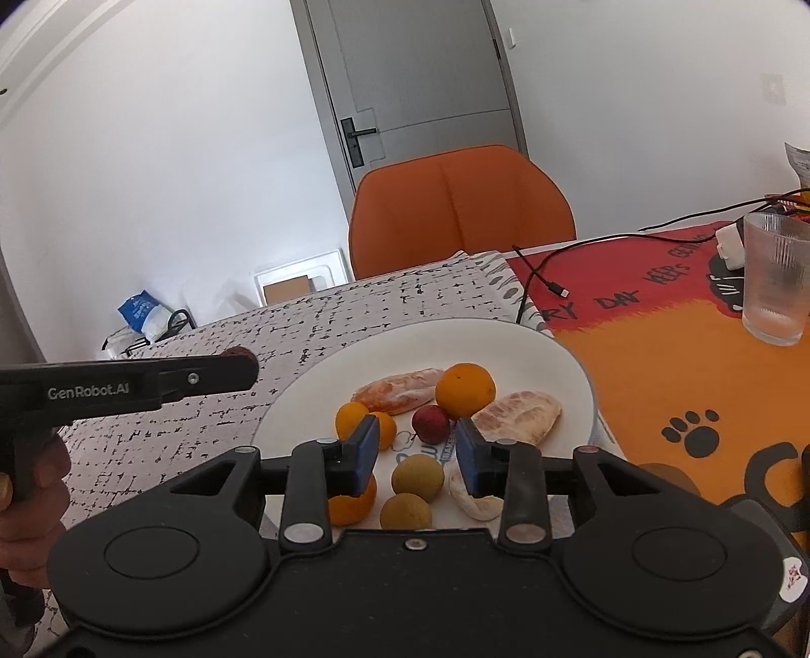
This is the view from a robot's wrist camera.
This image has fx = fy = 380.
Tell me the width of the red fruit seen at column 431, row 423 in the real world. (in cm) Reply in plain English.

About 2.1 cm across.

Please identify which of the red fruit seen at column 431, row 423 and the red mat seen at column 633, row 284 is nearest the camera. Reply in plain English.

It's the red fruit.

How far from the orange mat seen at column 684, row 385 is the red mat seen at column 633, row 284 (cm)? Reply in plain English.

approx 18.3 cm

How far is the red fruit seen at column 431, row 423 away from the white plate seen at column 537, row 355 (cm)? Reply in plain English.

About 8.3 cm.

